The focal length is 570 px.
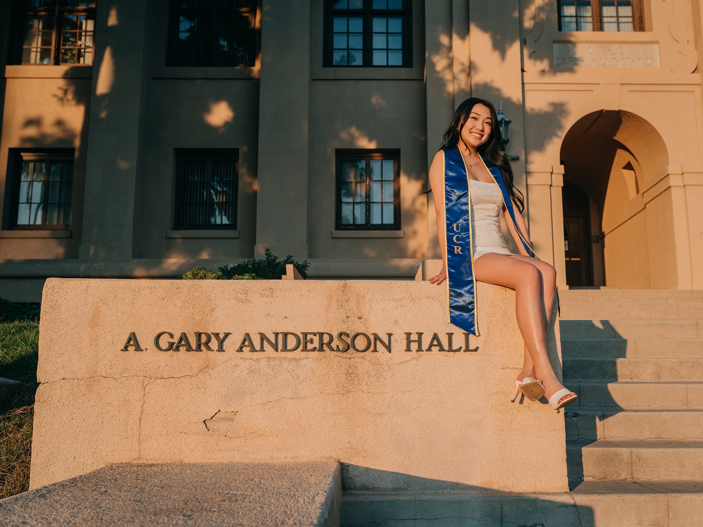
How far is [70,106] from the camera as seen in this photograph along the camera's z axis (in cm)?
1228

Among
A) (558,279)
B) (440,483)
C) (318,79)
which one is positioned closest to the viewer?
(440,483)

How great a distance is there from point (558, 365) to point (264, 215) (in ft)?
27.7

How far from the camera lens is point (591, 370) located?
17.4 ft

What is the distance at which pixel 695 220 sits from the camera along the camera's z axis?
1103cm

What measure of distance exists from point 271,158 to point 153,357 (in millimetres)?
8198

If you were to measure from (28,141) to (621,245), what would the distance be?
45.5ft

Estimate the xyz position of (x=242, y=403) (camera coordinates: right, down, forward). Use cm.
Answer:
(-72, 93, 380)

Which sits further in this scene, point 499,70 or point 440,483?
point 499,70

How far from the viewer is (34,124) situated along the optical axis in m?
12.3

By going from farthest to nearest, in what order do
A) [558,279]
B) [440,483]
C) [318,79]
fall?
[318,79] > [558,279] > [440,483]

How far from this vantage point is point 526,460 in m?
3.69

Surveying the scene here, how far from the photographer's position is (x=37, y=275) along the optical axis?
37.5 feet

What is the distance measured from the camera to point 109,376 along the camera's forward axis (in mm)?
3831

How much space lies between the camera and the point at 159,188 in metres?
12.1

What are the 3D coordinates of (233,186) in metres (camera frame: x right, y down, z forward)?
(-2.53, -1.67, 12.35)

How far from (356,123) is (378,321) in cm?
909

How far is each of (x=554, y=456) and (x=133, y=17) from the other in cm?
1201

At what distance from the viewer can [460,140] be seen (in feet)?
14.2

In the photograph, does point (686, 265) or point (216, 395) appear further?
point (686, 265)

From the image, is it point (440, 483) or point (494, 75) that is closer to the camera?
point (440, 483)

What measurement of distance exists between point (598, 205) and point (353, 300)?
46.0 ft

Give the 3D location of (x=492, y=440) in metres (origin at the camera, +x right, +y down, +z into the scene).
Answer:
(0.91, 1.15, 3.71)
